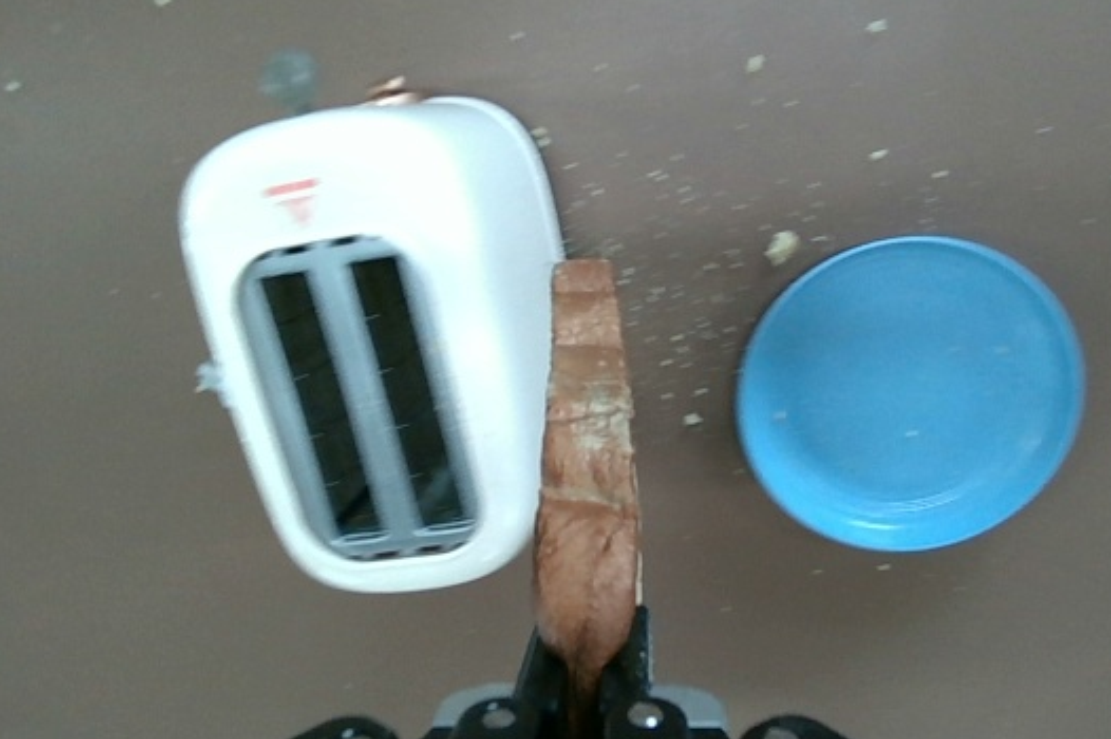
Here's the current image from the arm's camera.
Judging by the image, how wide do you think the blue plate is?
20.1 centimeters
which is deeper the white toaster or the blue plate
The blue plate
